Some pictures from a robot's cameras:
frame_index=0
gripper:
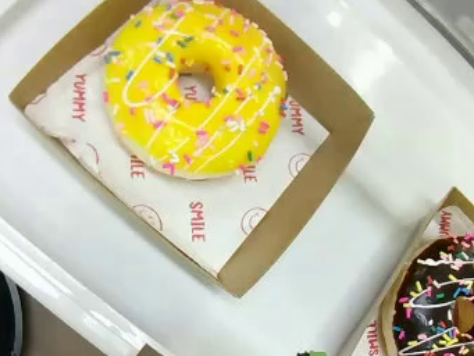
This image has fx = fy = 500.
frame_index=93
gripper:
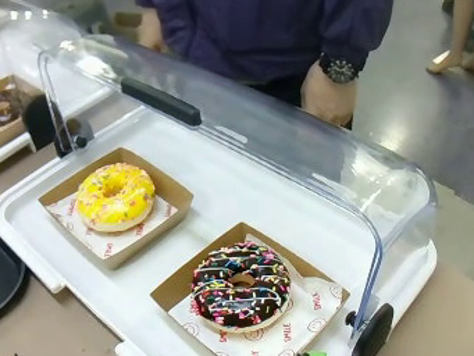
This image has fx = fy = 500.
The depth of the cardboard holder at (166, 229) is 54.3 cm.
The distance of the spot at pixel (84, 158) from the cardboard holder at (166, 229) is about 18.2 cm.
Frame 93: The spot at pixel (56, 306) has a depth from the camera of 49.1 cm.
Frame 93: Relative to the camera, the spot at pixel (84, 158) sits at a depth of 64.5 cm.
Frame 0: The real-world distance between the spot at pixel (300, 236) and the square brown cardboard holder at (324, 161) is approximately 4.3 cm.
